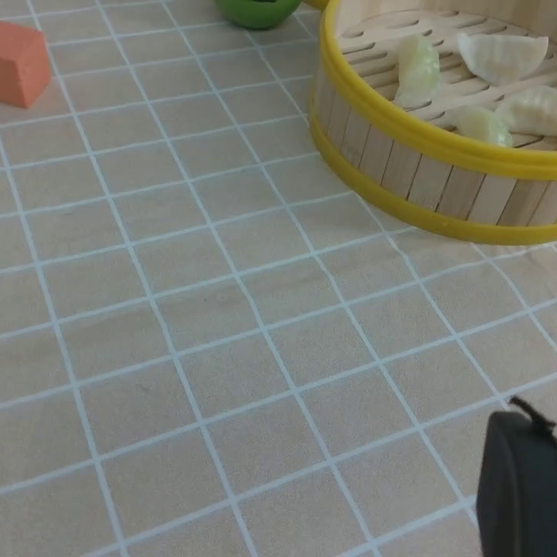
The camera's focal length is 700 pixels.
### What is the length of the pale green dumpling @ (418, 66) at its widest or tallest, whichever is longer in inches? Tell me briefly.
In real life, the pale green dumpling @ (418, 66) is about 1.8 inches long.

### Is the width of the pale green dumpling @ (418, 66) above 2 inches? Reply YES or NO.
NO

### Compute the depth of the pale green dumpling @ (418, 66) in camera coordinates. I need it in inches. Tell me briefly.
In camera coordinates, the pale green dumpling @ (418, 66) has a depth of 17.3 inches.

